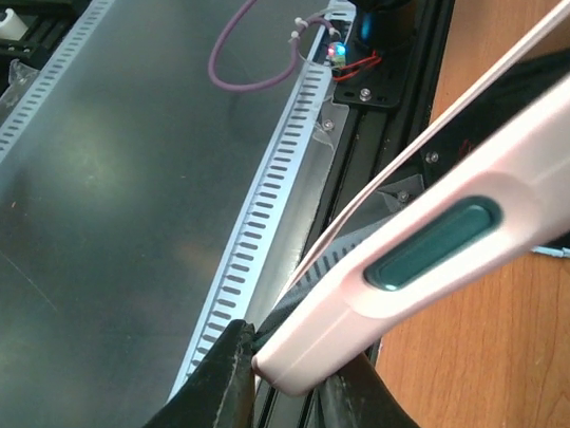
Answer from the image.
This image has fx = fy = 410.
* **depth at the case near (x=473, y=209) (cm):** 4.7
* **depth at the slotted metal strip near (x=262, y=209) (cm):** 40.9
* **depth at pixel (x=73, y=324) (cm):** 39.5
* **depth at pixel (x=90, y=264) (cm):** 42.0
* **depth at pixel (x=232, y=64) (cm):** 50.4
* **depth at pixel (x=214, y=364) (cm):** 6.9
